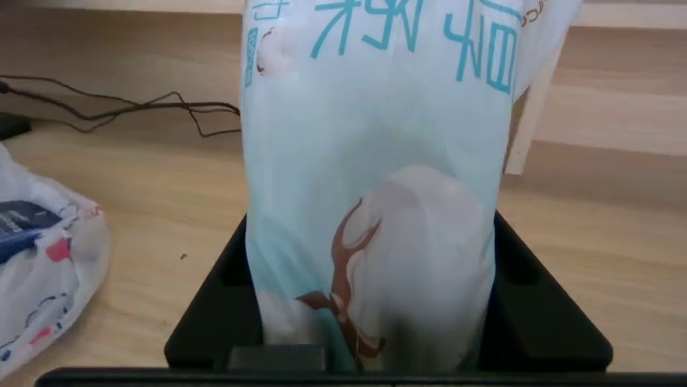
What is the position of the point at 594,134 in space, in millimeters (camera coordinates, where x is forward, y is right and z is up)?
(458, 326, 80)

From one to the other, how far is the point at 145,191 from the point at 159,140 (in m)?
0.128

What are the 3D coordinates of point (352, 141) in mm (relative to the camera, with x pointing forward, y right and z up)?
(66, 2, 10)

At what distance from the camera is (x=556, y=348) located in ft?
0.206

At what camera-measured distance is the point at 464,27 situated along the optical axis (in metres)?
0.064

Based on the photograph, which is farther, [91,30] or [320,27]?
[91,30]

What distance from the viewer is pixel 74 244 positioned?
0.892 feet

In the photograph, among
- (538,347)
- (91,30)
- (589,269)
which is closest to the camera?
(538,347)

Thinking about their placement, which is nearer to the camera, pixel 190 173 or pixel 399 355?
pixel 399 355

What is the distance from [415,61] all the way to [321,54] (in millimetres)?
17

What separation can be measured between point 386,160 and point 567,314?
1.88 inches

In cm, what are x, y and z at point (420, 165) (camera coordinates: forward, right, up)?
(6.6, 1.4, 0.6)

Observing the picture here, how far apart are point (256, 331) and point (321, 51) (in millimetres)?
56

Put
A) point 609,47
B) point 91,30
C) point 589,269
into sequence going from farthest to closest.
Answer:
1. point 91,30
2. point 609,47
3. point 589,269

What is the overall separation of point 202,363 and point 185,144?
45.5 cm

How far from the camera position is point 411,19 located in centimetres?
6.3

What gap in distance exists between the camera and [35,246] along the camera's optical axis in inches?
11.29

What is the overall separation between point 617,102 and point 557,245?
0.244 meters

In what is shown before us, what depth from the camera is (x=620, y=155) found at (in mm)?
449

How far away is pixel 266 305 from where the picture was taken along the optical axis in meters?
0.074

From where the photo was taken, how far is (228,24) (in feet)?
1.589

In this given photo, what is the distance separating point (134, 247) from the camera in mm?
305

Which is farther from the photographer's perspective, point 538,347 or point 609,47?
point 609,47
